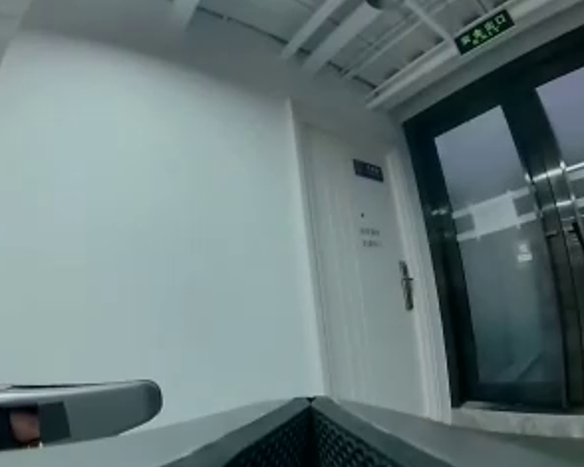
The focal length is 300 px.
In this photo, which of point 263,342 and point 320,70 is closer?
point 263,342

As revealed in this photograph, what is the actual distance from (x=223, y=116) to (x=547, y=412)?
254.3cm

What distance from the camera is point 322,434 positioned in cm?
9.0

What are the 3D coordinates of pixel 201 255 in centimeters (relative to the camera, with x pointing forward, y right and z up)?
(115.2, -35.5, -8.3)

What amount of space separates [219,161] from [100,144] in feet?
1.62

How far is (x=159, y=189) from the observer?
1.12 metres

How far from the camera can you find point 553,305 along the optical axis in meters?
1.45

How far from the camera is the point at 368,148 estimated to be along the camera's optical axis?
2036 mm

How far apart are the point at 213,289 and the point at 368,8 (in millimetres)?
1604

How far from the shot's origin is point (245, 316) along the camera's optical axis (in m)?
1.19

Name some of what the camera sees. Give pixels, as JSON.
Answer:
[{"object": "glass doors", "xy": [575, 243]}]

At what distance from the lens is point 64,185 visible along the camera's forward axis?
0.92 metres

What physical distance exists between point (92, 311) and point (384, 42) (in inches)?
84.64

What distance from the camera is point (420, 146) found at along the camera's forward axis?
2.28m

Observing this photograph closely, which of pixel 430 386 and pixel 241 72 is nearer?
pixel 241 72

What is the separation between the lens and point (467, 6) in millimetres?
1458

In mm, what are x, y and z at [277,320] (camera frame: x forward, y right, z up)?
(1265, -67, -379)
